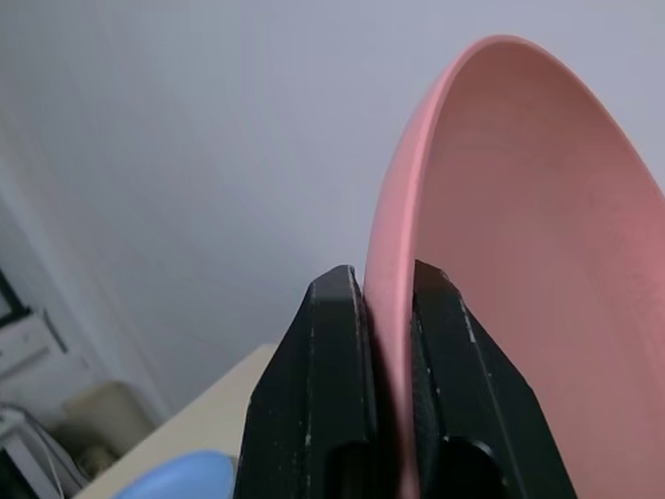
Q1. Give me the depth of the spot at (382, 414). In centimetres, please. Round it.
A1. Maybe 7 centimetres.

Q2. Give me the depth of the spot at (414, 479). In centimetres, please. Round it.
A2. Maybe 6 centimetres.

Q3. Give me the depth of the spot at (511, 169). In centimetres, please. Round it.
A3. Maybe 16 centimetres.

